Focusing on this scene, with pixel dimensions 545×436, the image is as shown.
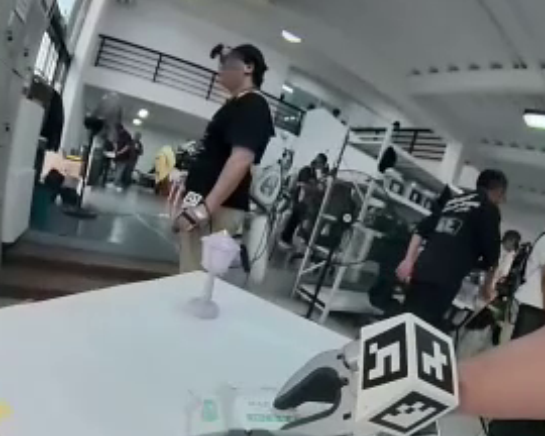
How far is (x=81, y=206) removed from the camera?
11.721ft

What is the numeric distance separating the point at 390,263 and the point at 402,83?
217.2 cm

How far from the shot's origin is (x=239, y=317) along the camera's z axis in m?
0.676

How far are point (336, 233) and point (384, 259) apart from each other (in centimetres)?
60.9

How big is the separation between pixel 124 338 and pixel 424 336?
0.444 m

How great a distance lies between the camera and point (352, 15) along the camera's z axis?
9.018 ft

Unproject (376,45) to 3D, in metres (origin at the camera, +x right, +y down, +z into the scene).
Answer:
(1.128, -1.893, 3.158)

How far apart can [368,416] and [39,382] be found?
0.382 meters

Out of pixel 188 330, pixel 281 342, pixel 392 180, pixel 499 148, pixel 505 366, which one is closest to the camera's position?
pixel 505 366

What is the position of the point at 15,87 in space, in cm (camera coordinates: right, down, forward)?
(-145.1, -83.5, 140.7)

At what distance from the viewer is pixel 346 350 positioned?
314 mm

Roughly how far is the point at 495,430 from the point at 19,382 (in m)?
1.709

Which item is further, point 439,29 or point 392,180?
point 392,180

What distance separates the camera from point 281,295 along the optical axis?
129.71 inches

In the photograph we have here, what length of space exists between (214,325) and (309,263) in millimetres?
2964

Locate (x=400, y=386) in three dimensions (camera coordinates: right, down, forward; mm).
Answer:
(101, 124, 202)

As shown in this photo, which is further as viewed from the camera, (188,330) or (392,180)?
(392,180)

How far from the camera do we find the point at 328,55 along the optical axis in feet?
10.556

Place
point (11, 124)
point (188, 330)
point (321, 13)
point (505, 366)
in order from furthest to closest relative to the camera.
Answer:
point (321, 13), point (11, 124), point (188, 330), point (505, 366)

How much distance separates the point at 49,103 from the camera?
2973 millimetres

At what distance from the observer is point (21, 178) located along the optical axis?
180.3cm

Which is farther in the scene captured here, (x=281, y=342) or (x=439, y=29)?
(x=439, y=29)

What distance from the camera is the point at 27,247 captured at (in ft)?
6.251
